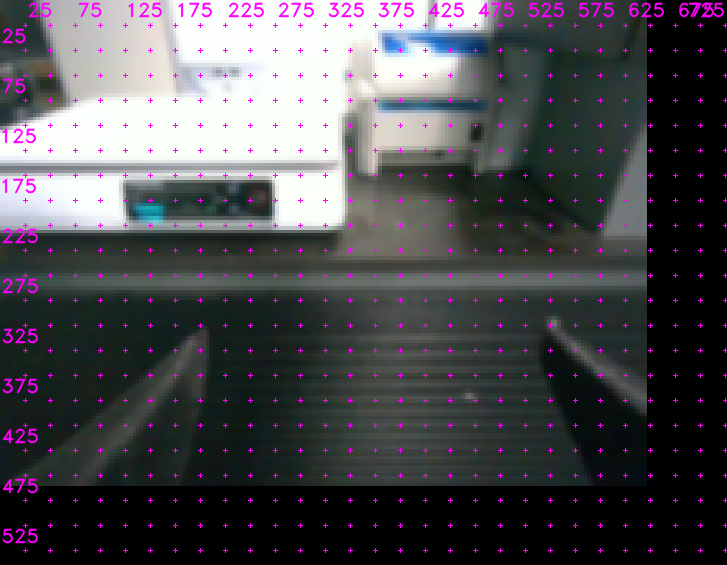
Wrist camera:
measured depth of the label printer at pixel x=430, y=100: 49.1 centimeters.
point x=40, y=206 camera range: 35.7 centimeters.
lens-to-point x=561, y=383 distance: 9.0 centimeters.
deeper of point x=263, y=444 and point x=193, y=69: Point x=193, y=69.
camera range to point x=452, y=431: 46.5 centimeters.
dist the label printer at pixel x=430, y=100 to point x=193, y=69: 36.4 centimeters.
